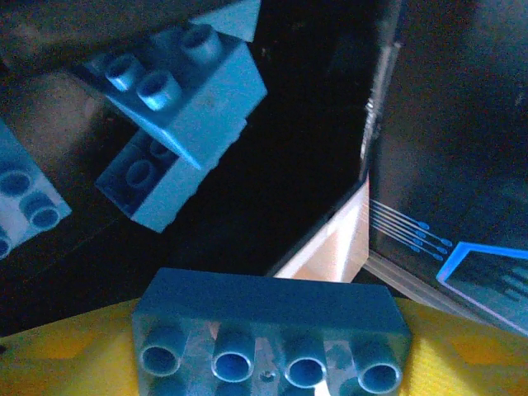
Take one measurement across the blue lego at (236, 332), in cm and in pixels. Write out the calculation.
Actual size ≈ 6.4 cm
Endpoints: (134, 332), (410, 332)
Size in pixels = 410 - 134 = 276 px
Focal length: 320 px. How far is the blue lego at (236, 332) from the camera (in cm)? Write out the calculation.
Depth = focal length * actual size / size in pixels = 320 * 6.4 / 276 = 7.4 cm
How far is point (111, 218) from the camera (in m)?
0.155
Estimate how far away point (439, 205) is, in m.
0.438
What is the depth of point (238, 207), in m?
0.166
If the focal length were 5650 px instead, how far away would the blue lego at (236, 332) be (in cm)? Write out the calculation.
Depth = focal length * actual size / size in pixels = 5650 * 6.4 / 276 = 131.0 cm
